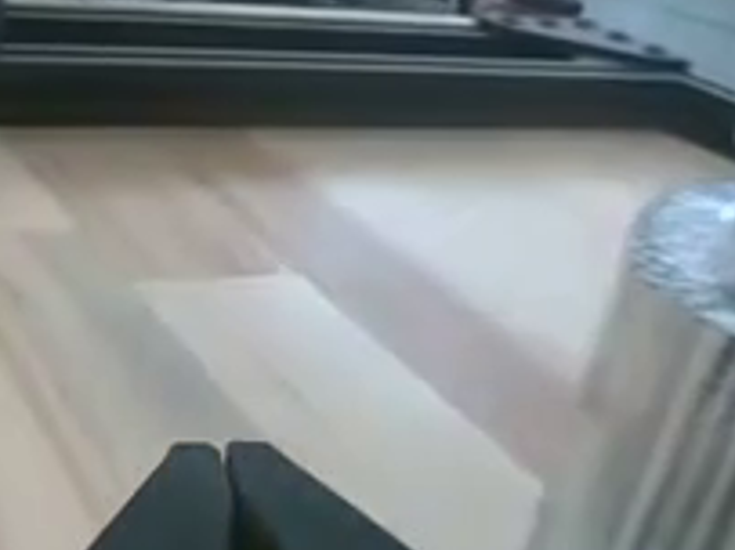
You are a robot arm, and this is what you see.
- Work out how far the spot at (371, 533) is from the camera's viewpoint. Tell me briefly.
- About 8.6 cm.
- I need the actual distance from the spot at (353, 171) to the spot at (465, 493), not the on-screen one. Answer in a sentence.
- I get 16.9 cm.
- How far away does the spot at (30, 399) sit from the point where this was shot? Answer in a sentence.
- I'd estimate 20.1 cm.
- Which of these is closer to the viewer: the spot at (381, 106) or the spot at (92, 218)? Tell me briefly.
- The spot at (92, 218), I think.
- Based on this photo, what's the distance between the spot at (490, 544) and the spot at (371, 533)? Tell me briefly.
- Looks like 11.4 cm.
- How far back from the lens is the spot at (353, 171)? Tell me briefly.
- About 36.1 cm from the camera.
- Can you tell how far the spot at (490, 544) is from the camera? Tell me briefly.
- Roughly 19.6 cm.
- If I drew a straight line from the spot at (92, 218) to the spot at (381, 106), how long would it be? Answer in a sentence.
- That's roughly 15.5 cm.
